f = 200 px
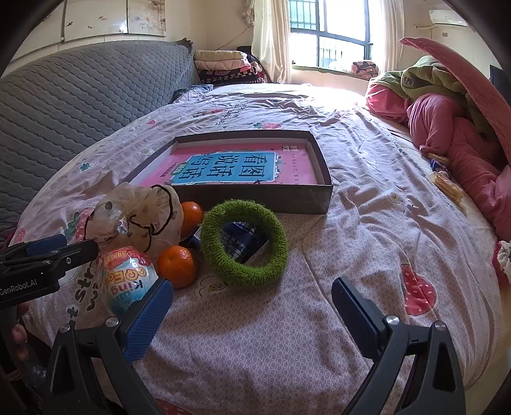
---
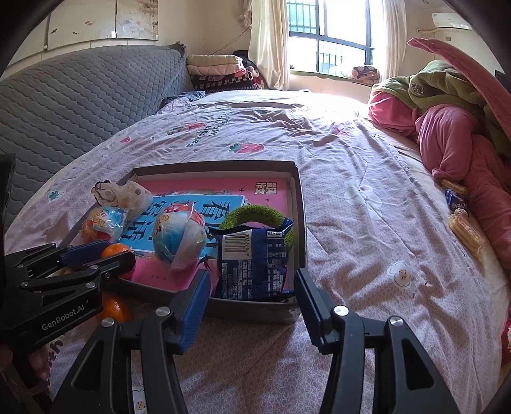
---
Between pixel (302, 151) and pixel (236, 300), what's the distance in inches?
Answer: approx. 13.9 inches
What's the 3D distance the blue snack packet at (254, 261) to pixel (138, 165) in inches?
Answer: approx. 15.3 inches
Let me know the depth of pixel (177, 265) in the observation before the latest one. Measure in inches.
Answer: approx. 6.3 inches
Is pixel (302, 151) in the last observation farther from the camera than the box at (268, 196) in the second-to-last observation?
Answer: yes
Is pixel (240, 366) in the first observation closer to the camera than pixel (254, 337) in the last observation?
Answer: yes
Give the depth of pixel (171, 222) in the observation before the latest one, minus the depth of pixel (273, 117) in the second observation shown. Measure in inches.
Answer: -15.6 inches
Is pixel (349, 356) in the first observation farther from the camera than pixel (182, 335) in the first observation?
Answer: no
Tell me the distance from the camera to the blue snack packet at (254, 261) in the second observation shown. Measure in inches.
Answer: approx. 5.4 inches
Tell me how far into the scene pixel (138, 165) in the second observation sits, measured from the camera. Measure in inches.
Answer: approx. 14.9 inches
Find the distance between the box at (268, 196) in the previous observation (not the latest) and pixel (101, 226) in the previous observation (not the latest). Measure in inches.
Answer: approx. 6.9 inches
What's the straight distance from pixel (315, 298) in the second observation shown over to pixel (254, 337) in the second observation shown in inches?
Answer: approx. 2.9 inches
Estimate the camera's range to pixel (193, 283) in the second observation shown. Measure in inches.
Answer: approx. 3.9 inches
